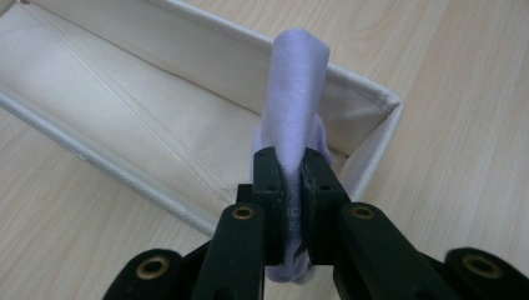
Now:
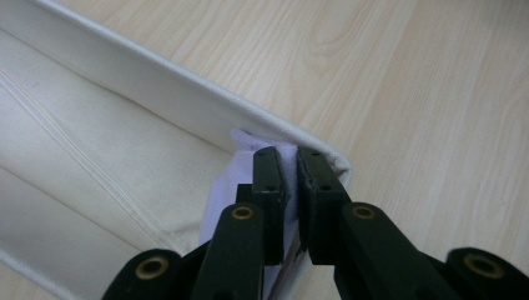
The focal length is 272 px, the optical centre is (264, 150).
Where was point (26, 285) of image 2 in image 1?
[109, 233]
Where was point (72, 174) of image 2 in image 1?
[145, 142]
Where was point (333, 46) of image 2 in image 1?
[372, 31]
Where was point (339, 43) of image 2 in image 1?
[378, 28]
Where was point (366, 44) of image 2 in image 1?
[403, 28]
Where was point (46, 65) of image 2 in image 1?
[124, 55]
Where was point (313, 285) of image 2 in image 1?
hidden
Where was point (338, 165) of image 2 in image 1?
[390, 101]
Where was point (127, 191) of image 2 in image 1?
[191, 156]
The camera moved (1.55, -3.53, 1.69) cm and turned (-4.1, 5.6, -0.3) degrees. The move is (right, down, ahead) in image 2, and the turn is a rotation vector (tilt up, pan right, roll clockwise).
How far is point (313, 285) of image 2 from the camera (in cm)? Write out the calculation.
Match in image 1: hidden, so can't triangulate
Estimated depth ≈ 19.6 cm
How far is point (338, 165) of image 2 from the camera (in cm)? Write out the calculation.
Match in image 1: (390, 101)
Lens distortion: small
Without the rotation = (390, 101) rotated by (4.1, -5.6, 0.3) degrees = (361, 84)
Shift in y = 84 − 165 = -81 px
Pixels from centre = 84 − 150 = -66 px
Depth = (focal length × move down − pixels from centre × move ahead) ÷ shift = (272 × (-3.53) − (-66) × 1.69) ÷ (-81) = (-960.16 − (-111.54)) ÷ (-81) = -848.62 ÷ (-81) = 10.5 cm
